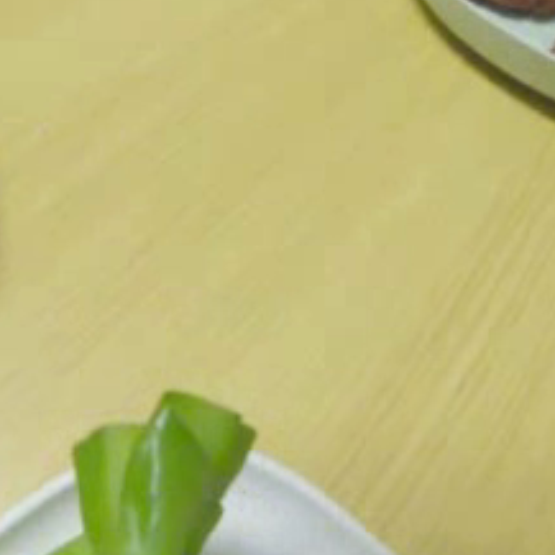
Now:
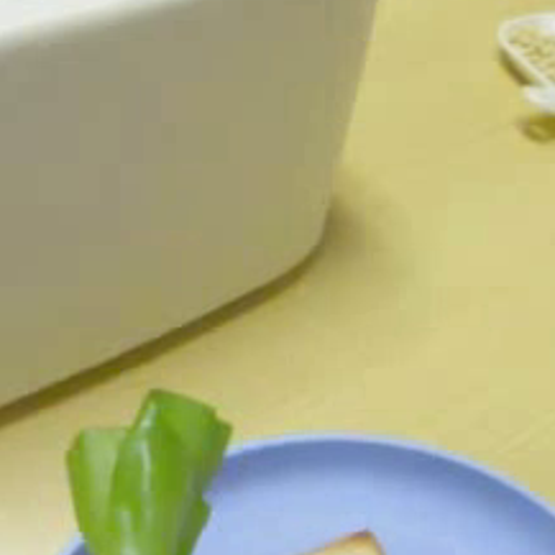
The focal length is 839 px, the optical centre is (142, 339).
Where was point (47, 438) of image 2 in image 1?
out of view
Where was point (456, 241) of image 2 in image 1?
out of view
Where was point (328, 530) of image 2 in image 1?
out of view
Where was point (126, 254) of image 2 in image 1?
out of view
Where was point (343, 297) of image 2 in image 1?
out of view
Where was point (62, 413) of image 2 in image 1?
out of view
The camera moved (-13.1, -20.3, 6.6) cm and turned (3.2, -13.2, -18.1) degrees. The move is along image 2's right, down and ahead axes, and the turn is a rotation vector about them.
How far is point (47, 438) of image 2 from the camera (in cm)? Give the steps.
Match in image 1: out of view, so can't triangulate
Depth: about 28.7 cm
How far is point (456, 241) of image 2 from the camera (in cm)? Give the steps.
Match in image 1: out of view, so can't triangulate
Depth: about 35.0 cm
